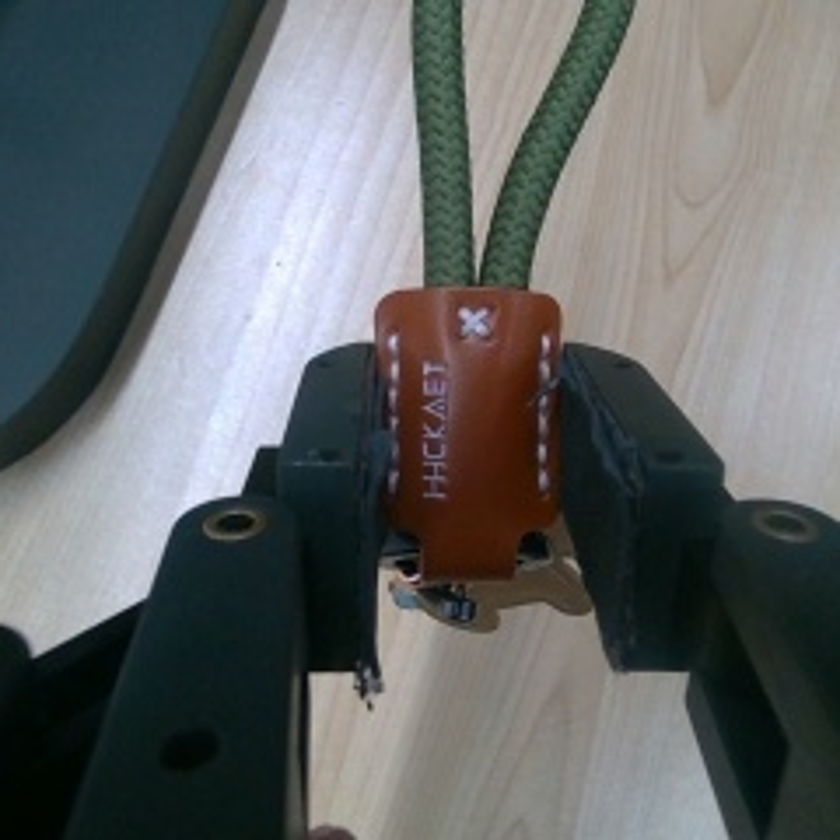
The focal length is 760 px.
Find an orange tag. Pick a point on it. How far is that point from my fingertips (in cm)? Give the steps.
Where the fingertips would meet: at (453, 387), depth ≈ 10.8 cm
Orange tag: at (467, 341), depth ≈ 10.1 cm
Ahead = object depth − fingertip depth = 10.1 − 10.8 = -0.7 cm
Right of the fingertips ≈ 0.2 cm
Down from the fingertips ≈ -0.6 cm
Distance = √(ahead² + right² + down²) = √((-0.7)² + 0.2² + (-0.6)²) = 0.9 cm
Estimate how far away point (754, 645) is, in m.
0.07
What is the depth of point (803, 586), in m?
0.07
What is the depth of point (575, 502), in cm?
9.9
